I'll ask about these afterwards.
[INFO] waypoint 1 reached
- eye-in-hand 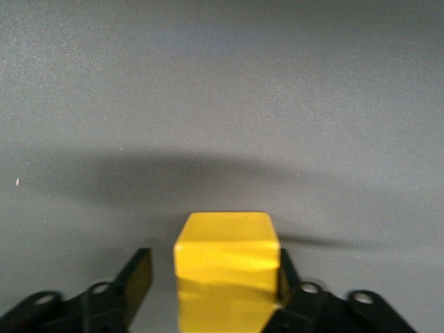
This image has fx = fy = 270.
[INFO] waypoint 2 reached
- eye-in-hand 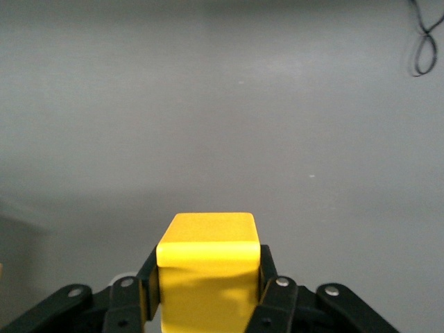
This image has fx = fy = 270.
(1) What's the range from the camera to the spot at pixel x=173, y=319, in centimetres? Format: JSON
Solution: {"value_cm": 13}
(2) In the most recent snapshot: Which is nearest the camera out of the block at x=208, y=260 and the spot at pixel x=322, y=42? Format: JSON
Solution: {"value": "block at x=208, y=260"}
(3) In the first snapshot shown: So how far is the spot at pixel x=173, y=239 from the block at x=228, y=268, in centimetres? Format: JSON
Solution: {"value_cm": 6}
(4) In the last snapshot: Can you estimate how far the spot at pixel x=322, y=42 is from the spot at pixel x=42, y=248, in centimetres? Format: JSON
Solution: {"value_cm": 71}
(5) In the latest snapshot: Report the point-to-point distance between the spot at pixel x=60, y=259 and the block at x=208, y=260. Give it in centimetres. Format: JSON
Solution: {"value_cm": 60}
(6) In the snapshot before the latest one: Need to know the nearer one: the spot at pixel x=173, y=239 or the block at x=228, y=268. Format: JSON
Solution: {"value": "block at x=228, y=268"}
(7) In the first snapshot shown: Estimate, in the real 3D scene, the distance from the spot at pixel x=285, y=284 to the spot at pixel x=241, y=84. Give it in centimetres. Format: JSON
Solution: {"value_cm": 11}
